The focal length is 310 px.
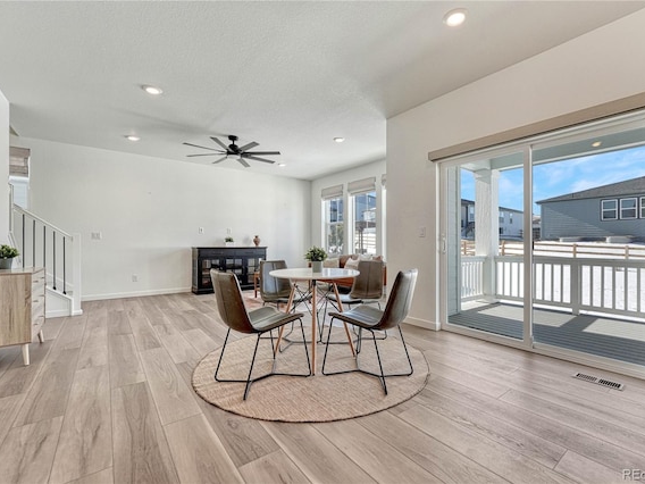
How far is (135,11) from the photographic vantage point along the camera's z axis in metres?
2.20

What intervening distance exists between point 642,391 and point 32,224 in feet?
24.5

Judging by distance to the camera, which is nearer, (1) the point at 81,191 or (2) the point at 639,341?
(2) the point at 639,341

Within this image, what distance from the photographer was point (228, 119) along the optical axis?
4137mm

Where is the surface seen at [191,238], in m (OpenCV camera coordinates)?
(-2.71, -0.08, 6.43)

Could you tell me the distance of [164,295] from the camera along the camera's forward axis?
231 inches

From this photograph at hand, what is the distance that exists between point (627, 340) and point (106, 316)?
231 inches

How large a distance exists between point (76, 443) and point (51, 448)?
0.33 feet

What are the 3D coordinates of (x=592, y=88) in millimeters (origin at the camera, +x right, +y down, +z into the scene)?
(2139, -1218, 2342)

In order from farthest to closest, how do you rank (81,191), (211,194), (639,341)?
(211,194) > (81,191) > (639,341)

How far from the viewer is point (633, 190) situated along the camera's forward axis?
92.0 inches

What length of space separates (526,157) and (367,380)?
2.49 metres

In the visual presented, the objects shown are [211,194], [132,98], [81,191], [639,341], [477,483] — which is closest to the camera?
[477,483]

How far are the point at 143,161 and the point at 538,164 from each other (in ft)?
20.6

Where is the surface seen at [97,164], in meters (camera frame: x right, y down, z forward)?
(-3.95, -1.37, 5.51)

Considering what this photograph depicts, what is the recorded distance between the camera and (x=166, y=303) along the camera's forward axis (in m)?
5.13

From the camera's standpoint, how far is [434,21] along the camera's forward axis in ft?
7.25

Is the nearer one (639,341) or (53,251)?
(639,341)

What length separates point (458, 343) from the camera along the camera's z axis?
303 centimetres

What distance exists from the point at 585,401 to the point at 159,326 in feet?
13.5

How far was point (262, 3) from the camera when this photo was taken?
82.4 inches

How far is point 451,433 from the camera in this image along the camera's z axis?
1602 mm

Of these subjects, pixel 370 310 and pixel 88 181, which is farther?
pixel 88 181
